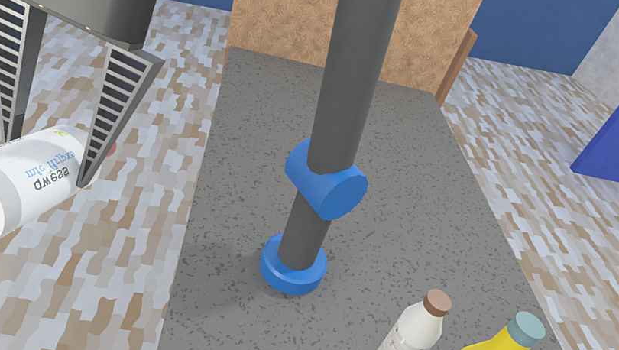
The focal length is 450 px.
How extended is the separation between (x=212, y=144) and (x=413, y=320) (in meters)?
0.542

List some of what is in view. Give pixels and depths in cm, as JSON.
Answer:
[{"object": "bottle", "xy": [31, 177], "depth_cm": 30.6}]

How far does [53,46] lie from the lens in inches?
96.64

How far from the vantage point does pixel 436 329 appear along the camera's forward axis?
0.535 meters

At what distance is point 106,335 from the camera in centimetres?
133.0

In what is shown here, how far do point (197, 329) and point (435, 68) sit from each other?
3.460ft

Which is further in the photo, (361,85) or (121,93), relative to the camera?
(361,85)

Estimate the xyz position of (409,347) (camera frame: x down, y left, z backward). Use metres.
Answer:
(0.211, -0.122, -0.550)

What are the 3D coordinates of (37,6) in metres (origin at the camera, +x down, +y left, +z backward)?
(-0.114, 0.183, -0.302)

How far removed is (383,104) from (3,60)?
102.2cm

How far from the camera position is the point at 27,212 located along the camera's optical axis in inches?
12.00

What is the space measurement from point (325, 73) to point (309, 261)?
0.984 feet

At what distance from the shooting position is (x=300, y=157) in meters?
0.578

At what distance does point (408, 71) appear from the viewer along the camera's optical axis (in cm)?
134.6

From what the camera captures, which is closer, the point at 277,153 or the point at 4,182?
the point at 4,182

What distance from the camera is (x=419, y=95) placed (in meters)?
1.355

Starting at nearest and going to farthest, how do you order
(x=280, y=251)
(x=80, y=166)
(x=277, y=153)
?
1. (x=80, y=166)
2. (x=280, y=251)
3. (x=277, y=153)

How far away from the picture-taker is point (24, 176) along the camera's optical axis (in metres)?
0.301
